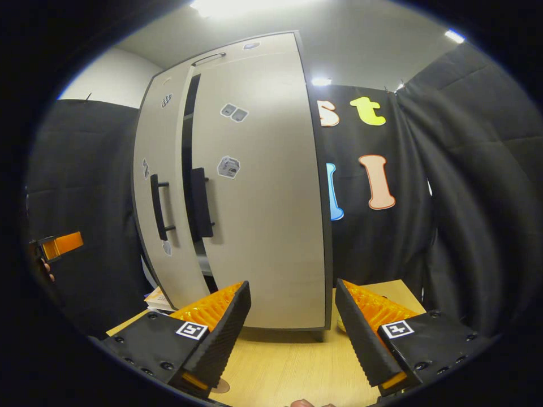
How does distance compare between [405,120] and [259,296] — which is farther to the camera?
[405,120]

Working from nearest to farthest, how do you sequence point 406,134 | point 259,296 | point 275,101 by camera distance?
point 275,101
point 259,296
point 406,134

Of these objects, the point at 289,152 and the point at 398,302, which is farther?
the point at 398,302

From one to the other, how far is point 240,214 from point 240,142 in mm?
156

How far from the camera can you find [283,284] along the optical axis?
35.4 centimetres

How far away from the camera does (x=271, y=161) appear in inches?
12.48

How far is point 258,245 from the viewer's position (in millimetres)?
345

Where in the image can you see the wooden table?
(292, 362)

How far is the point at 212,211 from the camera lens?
34.5 cm

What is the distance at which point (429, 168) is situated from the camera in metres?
0.691

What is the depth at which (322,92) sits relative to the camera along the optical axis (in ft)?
2.928

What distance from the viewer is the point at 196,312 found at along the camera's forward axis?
3.42 inches

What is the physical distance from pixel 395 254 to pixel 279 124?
929 mm

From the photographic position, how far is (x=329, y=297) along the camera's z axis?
34.7 cm

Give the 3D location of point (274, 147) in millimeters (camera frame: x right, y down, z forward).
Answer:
(4, -115, 314)

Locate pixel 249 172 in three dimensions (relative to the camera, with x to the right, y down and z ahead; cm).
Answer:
(-4.1, -6.4, 32.5)

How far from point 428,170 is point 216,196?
104.7 centimetres

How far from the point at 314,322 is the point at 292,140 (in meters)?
0.491
